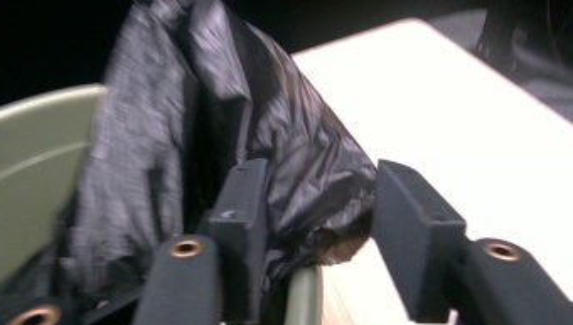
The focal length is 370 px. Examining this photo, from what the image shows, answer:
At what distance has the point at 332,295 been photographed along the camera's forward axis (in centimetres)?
30.3

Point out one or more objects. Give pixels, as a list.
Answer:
- bag (265,128)

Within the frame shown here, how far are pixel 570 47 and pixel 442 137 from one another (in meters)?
1.335

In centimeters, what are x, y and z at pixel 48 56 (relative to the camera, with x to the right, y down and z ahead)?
(-67.1, -29.9, 101.8)

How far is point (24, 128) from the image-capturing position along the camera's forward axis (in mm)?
194

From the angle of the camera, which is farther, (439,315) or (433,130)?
(433,130)

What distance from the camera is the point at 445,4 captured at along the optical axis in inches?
54.01

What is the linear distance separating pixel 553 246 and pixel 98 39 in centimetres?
112.5

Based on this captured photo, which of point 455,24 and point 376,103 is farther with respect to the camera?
point 455,24

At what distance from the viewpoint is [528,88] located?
1442 millimetres

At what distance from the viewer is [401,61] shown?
0.511m

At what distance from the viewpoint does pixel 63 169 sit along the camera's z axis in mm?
211

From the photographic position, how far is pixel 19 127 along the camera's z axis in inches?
7.58

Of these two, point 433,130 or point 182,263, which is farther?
point 433,130

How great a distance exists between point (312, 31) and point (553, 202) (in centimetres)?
103.4

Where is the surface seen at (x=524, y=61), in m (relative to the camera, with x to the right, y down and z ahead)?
(0.968, -0.411, 1.481)

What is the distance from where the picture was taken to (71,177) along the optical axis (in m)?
0.215

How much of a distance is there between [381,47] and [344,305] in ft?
1.264
